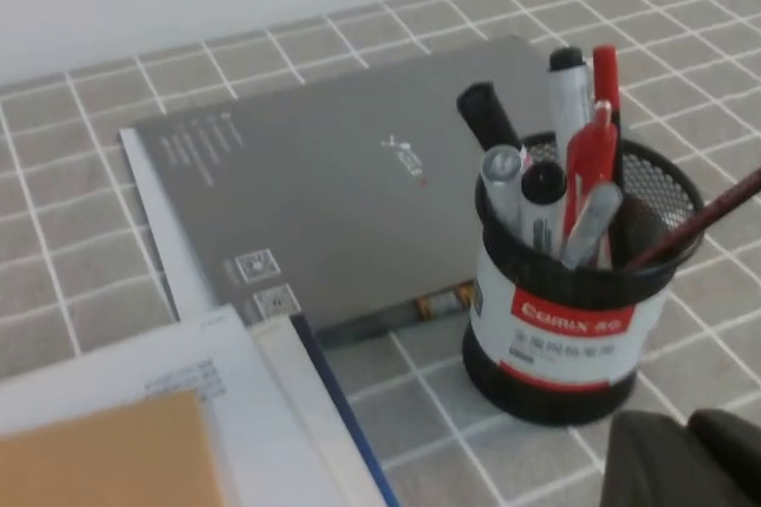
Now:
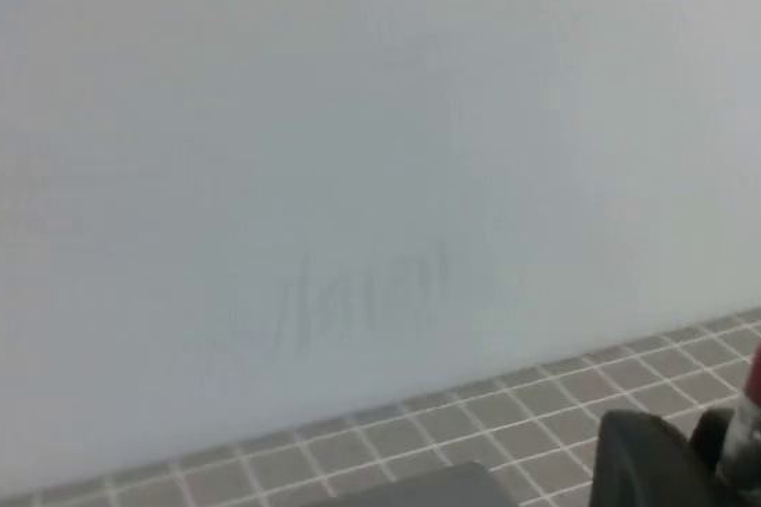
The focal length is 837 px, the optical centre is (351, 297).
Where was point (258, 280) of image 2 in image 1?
out of view
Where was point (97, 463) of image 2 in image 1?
[122, 43]
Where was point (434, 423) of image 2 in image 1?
[470, 4]
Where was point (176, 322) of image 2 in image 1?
out of view
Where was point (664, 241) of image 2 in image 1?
out of view
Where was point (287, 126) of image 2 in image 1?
out of view
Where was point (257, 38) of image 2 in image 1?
out of view
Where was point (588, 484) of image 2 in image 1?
[633, 47]
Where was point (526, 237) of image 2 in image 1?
out of view
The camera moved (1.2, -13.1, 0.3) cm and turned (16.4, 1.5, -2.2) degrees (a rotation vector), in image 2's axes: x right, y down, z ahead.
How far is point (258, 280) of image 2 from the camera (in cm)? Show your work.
Match in image 1: out of view, so can't triangulate
Estimated depth ≈ 58.9 cm
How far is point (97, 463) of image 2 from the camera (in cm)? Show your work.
Match in image 1: (122, 43)
Lens distortion: small
With the camera's turn undone = (122, 43) rotated by (-16.4, -1.5, 2.2) degrees = (114, 280)
Shift in y = 280 - 463 = -183 px
Pixels from centre = 280 - 297 = -17 px
Depth = (focal length * move down - pixels from centre * move ahead) / shift = (837 * (-13.1) - (-17) * 0.3) / (-183) = (-10964.7 - (-5.1)) / (-183) = -10959.6 / (-183) = 59.9 cm
